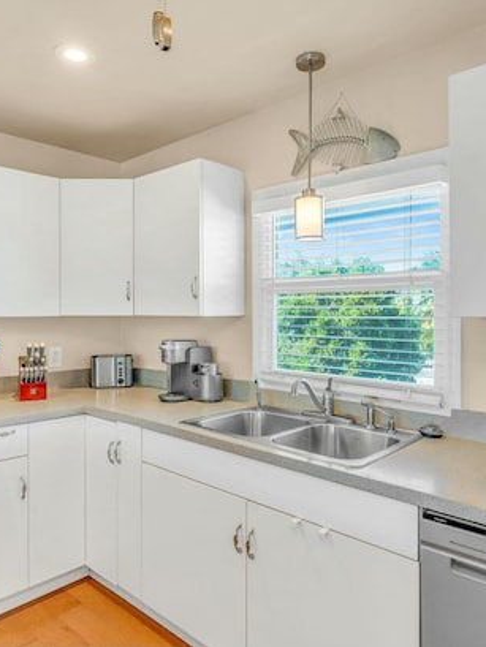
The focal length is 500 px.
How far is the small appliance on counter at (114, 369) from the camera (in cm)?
313.7
